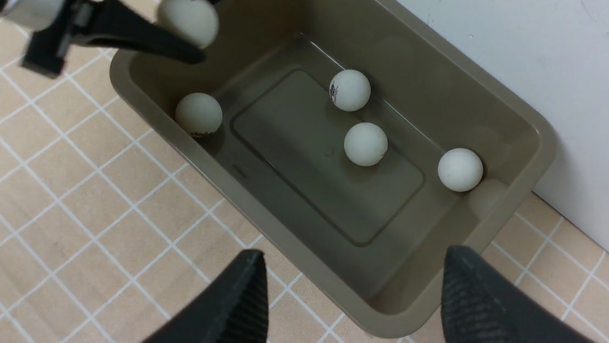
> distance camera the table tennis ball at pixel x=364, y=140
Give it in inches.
17.4 inches
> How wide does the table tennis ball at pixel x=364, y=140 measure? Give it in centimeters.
3.9 centimeters
